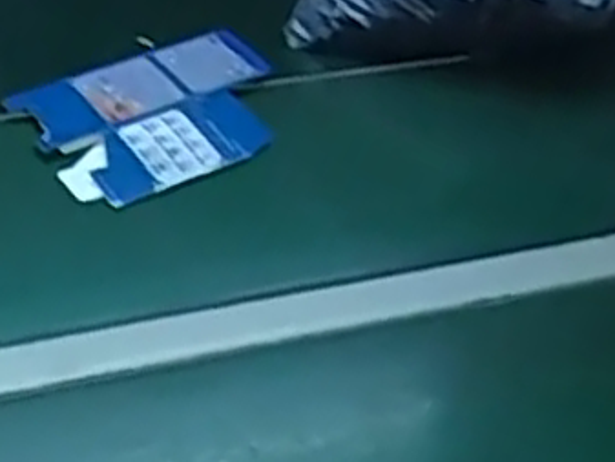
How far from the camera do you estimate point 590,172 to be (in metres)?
1.14

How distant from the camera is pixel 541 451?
0.90m

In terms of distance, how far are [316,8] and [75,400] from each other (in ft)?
1.56

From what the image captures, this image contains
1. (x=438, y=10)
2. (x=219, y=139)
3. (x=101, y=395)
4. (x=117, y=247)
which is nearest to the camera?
(x=101, y=395)

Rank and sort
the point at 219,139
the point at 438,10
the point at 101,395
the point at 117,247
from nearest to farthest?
the point at 101,395 < the point at 117,247 < the point at 219,139 < the point at 438,10

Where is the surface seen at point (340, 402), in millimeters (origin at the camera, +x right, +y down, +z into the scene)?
(22, 121, 842)

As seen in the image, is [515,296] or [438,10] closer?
[515,296]

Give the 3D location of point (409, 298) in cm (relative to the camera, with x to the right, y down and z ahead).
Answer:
(7.4, 4.9, 87.6)

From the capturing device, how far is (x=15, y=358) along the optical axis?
30.03 inches

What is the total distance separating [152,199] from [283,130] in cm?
15.3

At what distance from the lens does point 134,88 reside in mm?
963

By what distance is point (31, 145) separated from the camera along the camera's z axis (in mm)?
908

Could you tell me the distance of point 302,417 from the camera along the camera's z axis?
0.83 m

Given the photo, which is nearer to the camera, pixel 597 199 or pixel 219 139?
pixel 219 139

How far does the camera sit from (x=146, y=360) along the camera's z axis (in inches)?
30.86

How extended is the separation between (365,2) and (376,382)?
1.240ft

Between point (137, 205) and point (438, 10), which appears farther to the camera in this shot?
point (438, 10)

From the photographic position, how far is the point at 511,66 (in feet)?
3.56

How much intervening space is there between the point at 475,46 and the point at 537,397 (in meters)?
0.34

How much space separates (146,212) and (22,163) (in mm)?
112

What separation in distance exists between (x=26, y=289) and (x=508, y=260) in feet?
1.22

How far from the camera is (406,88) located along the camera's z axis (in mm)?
1072

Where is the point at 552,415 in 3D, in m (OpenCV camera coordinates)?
(0.180, 0.136, 0.911)
